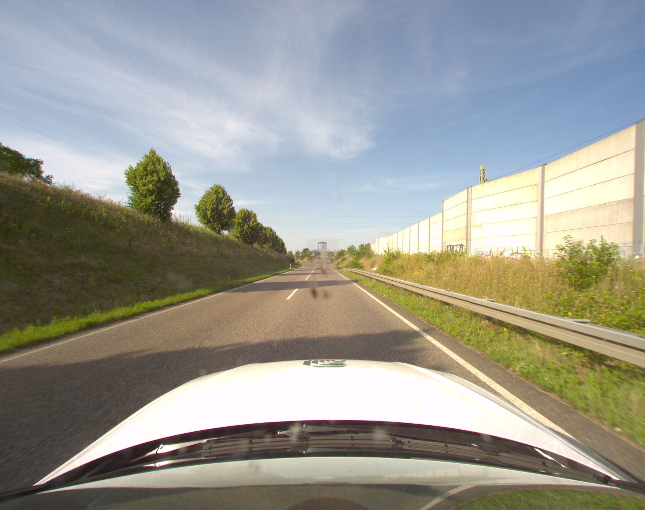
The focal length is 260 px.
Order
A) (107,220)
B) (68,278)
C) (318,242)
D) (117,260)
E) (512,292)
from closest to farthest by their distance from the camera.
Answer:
(512,292) → (68,278) → (117,260) → (107,220) → (318,242)

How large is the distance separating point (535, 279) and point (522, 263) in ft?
6.43

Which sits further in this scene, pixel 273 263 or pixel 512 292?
pixel 273 263

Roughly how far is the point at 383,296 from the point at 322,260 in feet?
103

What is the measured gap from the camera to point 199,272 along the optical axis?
19.3m

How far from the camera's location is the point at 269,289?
1447 centimetres

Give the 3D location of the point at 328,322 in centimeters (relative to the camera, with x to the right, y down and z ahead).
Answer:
(15, 165, 647)

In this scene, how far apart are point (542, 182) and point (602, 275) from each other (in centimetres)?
1234

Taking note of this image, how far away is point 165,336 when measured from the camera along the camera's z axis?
17.6 feet

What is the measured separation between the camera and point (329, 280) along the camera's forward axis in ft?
66.9

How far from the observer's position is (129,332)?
227 inches

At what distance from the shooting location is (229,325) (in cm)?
626

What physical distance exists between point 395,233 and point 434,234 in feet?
79.2

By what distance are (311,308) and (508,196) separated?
1689 cm

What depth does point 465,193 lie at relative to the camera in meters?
21.5

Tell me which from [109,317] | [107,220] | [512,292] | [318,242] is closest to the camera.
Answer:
[109,317]

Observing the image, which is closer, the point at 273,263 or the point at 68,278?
the point at 68,278

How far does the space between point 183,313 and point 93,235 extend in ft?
34.6

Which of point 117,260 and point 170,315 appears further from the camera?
point 117,260

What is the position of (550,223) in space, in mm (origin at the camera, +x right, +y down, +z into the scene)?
(13129, -1793, 15267)

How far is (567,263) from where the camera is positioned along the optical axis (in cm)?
727

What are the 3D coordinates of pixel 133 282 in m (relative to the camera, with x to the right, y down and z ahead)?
(-9.23, 1.32, 12.72)

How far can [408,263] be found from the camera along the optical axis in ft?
75.2
